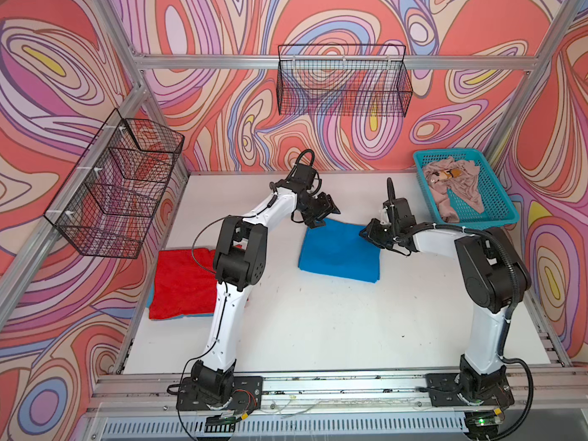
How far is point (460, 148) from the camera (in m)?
1.21
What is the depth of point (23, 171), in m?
0.59
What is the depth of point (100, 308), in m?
0.78
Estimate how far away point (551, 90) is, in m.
0.91
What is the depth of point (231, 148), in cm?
118.9
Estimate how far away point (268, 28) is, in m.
0.88
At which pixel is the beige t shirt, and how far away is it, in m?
(461, 177), 1.177 m
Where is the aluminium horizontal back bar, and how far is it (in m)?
(141, 62), 0.907 m
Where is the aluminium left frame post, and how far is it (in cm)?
(40, 244), 58.5 cm
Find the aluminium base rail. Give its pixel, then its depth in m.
(293, 407), 0.738 m
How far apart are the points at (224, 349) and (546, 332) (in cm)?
87.8
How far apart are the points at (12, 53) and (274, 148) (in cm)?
74.4
